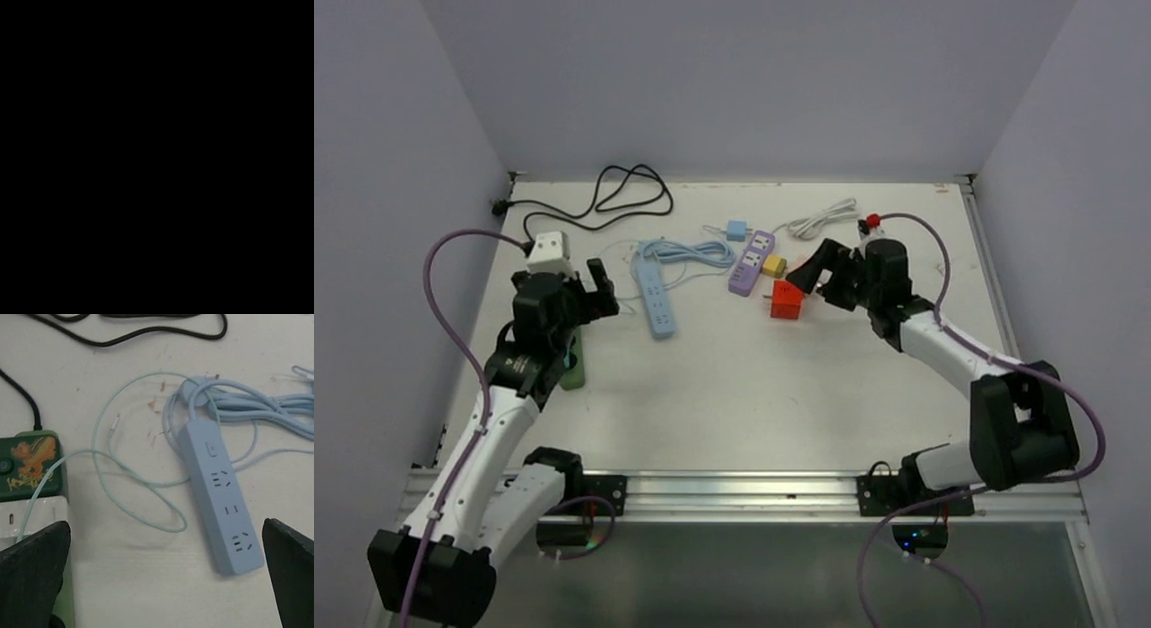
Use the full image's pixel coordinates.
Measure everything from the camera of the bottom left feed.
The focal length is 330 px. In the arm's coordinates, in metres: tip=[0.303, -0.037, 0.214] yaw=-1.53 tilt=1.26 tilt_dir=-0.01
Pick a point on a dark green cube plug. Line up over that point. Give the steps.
Dark green cube plug: pixel (24, 467)
Going straight down, the gripper lands at: (141, 574)
Gap right in the image ~ -0.104 m
Gap up in the image ~ 0.071 m
Image right, in the arm's axes = (cos(yaw), sin(yaw)) = (cos(-1.53), sin(-1.53)) = (0.041, -0.999)
Image up, in the arm's axes = (-sin(yaw), cos(yaw)) = (0.999, 0.041)
Move = gap right * image right + gap up * image up = -0.104 * (0.041, -0.999) + 0.071 * (0.999, 0.041) = (0.067, 0.107) m
New position = tip + move = (0.303, -0.037) + (0.067, 0.107) = (0.370, 0.070) m
Length of the move = sqrt(0.067**2 + 0.107**2) = 0.126 m
Lined up before moving (within 0.02 m)? 0.126 >= 0.02, so no
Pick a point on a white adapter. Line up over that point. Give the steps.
White adapter: pixel (33, 519)
Going straight down, the gripper lands at: (141, 574)
Gap right in the image ~ -0.091 m
Gap up in the image ~ 0.030 m
Image right, in the arm's axes = (cos(yaw), sin(yaw)) = (cos(-1.53), sin(-1.53)) = (0.041, -0.999)
Image up, in the arm's axes = (-sin(yaw), cos(yaw)) = (0.999, 0.041)
Move = gap right * image right + gap up * image up = -0.091 * (0.041, -0.999) + 0.030 * (0.999, 0.041) = (0.026, 0.092) m
New position = tip + move = (0.303, -0.037) + (0.026, 0.092) = (0.329, 0.055) m
Length of the move = sqrt(0.026**2 + 0.092**2) = 0.096 m
Lined up before moving (within 0.02 m)? 0.096 >= 0.02, so no
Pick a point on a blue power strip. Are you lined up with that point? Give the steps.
Blue power strip: pixel (221, 494)
Going straight down, the gripper lands at: (141, 574)
Gap right in the image ~ 0.077 m
Gap up in the image ~ 0.079 m
Image right, in the arm's axes = (cos(yaw), sin(yaw)) = (cos(-1.53), sin(-1.53)) = (0.041, -0.999)
Image up, in the arm's axes = (-sin(yaw), cos(yaw)) = (0.999, 0.041)
Move = gap right * image right + gap up * image up = 0.077 * (0.041, -0.999) + 0.079 * (0.999, 0.041) = (0.082, -0.074) m
New position = tip + move = (0.303, -0.037) + (0.082, -0.074) = (0.385, -0.111) m
Length of the move = sqrt(0.082**2 + (-0.074)**2) = 0.110 m
Lined up (within 0.02 m)? 0.110 >= 0.02, so no
